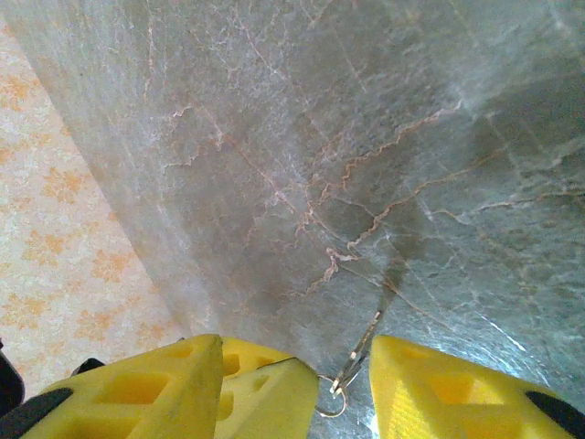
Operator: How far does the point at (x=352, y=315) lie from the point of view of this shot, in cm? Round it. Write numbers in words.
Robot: thirteen centimetres
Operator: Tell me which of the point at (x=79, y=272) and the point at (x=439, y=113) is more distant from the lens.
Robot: the point at (x=79, y=272)
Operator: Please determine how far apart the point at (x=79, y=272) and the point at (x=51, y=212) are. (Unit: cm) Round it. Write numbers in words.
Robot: ten centimetres
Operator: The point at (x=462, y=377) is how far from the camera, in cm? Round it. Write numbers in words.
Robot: seven centimetres
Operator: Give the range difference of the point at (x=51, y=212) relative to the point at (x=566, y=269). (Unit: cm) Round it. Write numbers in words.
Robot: forty-six centimetres
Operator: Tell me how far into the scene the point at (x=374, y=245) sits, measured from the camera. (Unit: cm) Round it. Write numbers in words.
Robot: ten centimetres
